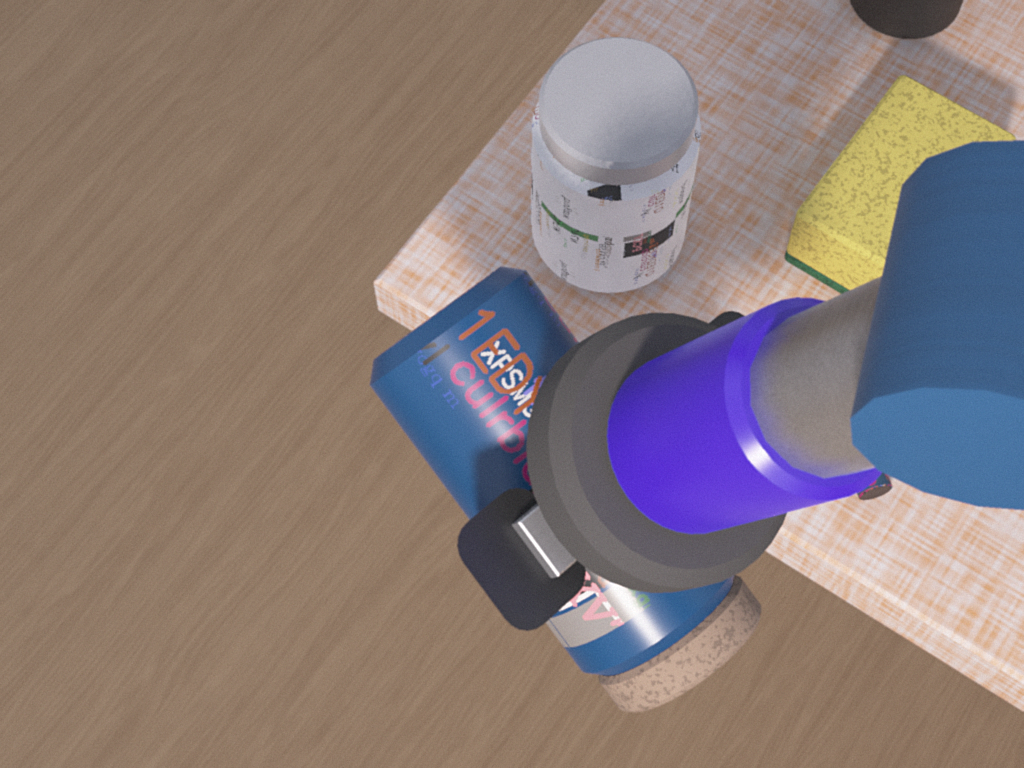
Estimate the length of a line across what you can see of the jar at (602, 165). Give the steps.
True span ~ 6.4 cm
Endpoints: (532, 165), (696, 165)
Span in the image = 696 - 532 = 164 px
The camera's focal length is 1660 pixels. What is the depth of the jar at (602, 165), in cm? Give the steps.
Distance = focal length * true span / span in the image = 1660 * 6.4 / 164 = 64.8 cm
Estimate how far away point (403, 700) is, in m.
1.54
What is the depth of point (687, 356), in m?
0.44
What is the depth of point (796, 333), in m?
0.39
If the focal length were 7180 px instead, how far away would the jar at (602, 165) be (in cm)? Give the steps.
Distance = focal length * true span / span in the image = 7180 * 6.4 / 164 = 280.2 cm
